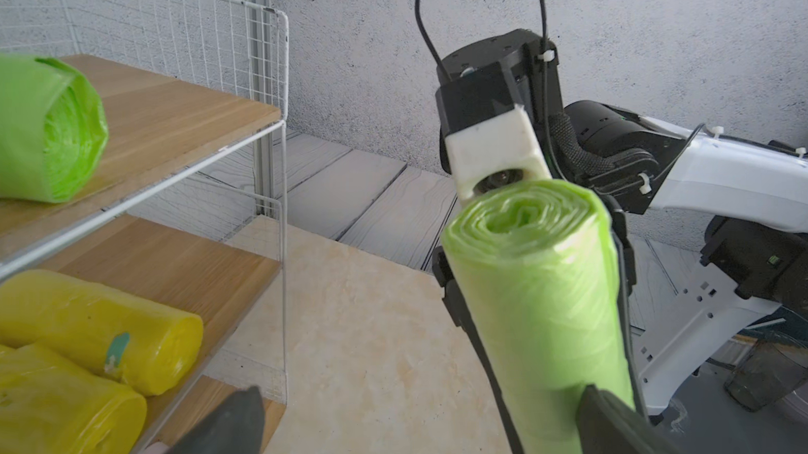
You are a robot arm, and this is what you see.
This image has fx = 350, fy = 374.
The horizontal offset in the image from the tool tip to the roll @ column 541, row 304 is 0.032 m to the right.
